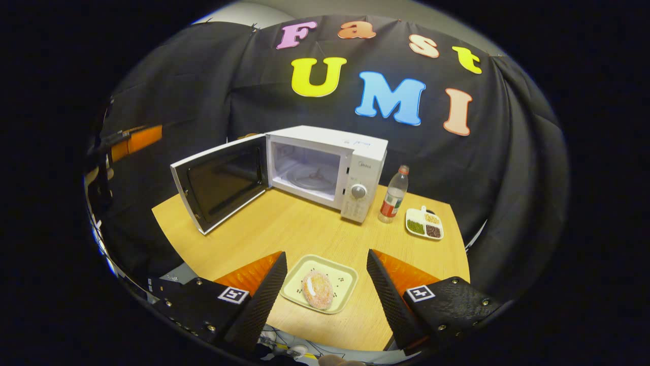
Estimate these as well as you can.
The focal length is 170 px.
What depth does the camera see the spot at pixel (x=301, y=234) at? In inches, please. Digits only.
17.2
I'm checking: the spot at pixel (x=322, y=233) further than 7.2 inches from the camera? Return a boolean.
True
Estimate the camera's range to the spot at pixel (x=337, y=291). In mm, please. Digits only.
286
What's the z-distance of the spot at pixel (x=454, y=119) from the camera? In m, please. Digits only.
0.588
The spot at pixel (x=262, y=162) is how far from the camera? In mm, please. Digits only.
535
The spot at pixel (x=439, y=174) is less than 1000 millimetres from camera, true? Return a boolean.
True
